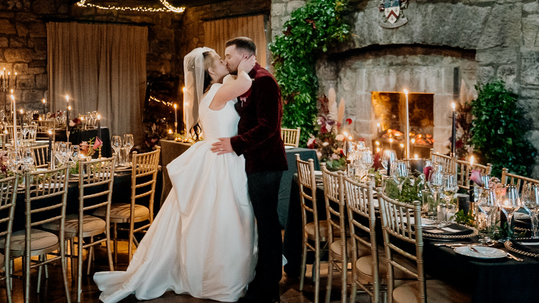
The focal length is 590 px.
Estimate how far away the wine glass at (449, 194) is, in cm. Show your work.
Opposite edges: (444, 174), (449, 220)
Actual size ≈ 24.6 cm
Apparent size = √((449 − 444)² + (220 − 174)²) = 46 px
Distance from the camera = focal length × actual size / apparent size = 590 × 24.6 / 46 = 315.5 cm
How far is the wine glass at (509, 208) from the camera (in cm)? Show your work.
Opposite edges: (499, 186), (510, 231)
Actual size ≈ 22.3 cm
Apparent size = √((510 − 499)² + (231 − 186)²) = 46 px
Distance from the camera = focal length × actual size / apparent size = 590 × 22.3 / 46 = 286.0 cm
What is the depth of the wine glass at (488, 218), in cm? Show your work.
Opposite edges: (484, 187), (488, 242)
Actual size ≈ 26.5 cm
Apparent size = √((488 − 484)² + (242 − 187)²) = 55 px
Distance from the camera = focal length × actual size / apparent size = 590 × 26.5 / 55 = 284.3 cm
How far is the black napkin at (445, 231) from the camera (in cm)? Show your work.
Opposite edges: (423, 233), (473, 229)
Actual size ≈ 25.2 cm
Apparent size = √((473 − 423)² + (233 − 229)²) = 50 px
Distance from the camera = focal length × actual size / apparent size = 590 × 25.2 / 50 = 297.4 cm
